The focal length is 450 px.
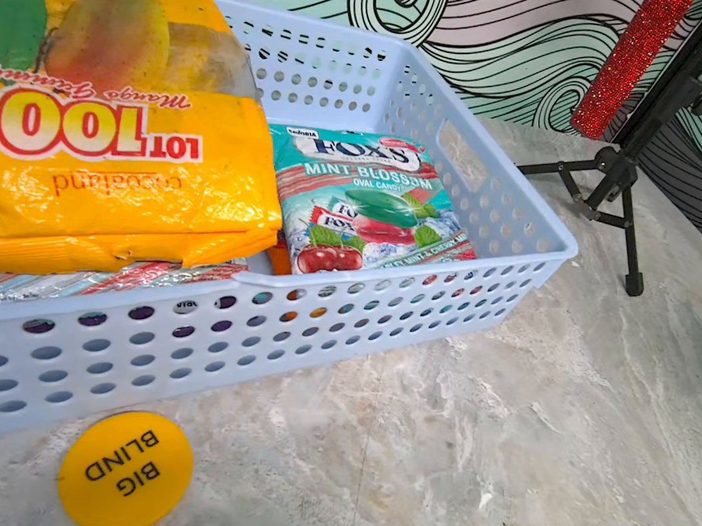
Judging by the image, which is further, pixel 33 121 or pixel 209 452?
pixel 209 452

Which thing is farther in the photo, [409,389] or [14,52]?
[409,389]

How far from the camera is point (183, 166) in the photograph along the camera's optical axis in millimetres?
205

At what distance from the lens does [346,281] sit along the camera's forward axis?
7.99 inches

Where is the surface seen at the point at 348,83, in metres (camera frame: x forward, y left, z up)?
(0.431, -0.001, 0.152)

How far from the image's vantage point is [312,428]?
0.788ft

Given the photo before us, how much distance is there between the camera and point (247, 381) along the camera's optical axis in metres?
0.247

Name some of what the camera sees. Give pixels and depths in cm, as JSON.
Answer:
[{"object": "teal bag", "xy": [365, 200], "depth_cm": 30.7}, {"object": "yellow bag", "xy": [67, 123], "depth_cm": 19.4}, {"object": "basket", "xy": [185, 355], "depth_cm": 20.5}]

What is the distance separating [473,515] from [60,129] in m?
0.254

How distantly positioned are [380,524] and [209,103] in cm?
20.8

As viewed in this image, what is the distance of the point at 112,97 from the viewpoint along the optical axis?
210mm

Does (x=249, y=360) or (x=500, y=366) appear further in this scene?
(x=500, y=366)

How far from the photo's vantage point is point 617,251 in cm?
48.7

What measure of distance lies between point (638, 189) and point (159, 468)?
70.1cm

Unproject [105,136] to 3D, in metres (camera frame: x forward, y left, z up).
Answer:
(0.197, 0.096, 0.046)

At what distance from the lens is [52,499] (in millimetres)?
188

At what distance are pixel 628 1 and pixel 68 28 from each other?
2.180 ft

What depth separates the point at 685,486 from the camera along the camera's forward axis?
0.289 m
